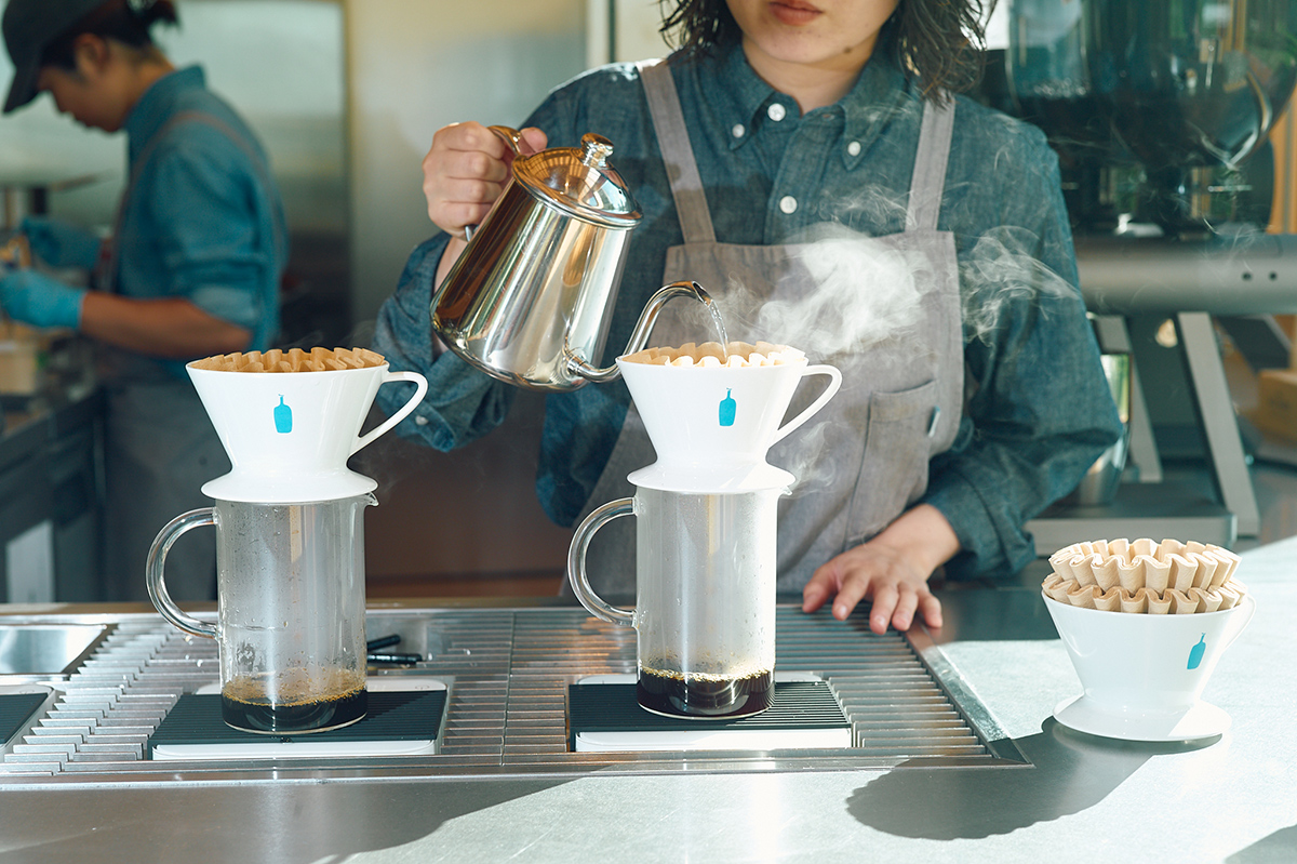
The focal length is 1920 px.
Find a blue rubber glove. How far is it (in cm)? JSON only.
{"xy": [59, 242], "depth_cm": 257.9}
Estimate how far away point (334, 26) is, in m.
2.378
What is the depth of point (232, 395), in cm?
95.1
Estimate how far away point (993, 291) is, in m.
1.408
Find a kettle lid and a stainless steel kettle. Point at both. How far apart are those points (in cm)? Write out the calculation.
Kettle lid: pixel (579, 182), depth ≈ 109.7 cm
Stainless steel kettle: pixel (546, 271), depth ≈ 112.8 cm
Gap in the image plane ≈ 5.3 cm
Depth gap = 112.8 − 109.7 = 3.1 cm
Straight-line distance = √(gap in the image plane² + depth gap²) = √(5.3² + 3.1²) = 6.1 cm
